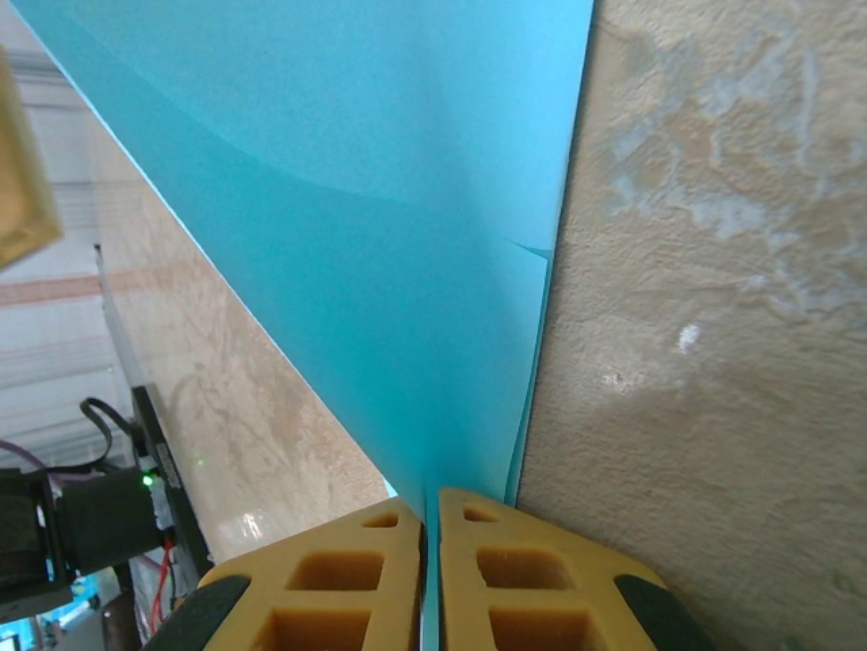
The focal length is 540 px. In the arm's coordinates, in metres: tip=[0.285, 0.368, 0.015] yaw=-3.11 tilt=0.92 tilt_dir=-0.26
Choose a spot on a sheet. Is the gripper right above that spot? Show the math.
Sheet: at (407, 204)
Where the gripper would land: (464, 501)
Offset right in the image: about -0.008 m
Offset up in the image: about 0.053 m
Image right, in the arm's axes = (cos(yaw), sin(yaw)) = (cos(-3.11), sin(-3.11)) = (-1.000, -0.032)
Image up, in the arm's axes = (-sin(yaw), cos(yaw)) = (0.032, -1.000)
Move = offset right * image right + offset up * image up = -0.008 * (-1.000, -0.032) + 0.053 * (0.032, -1.000) = (0.010, -0.053) m
New position = tip + move = (0.285, 0.368) + (0.010, -0.053) = (0.295, 0.315) m
Length of the move = sqrt(0.010^2 + (-0.053)^2) = 0.054 m
Lined up (within 0.02 m)? 0.054 >= 0.02, so no
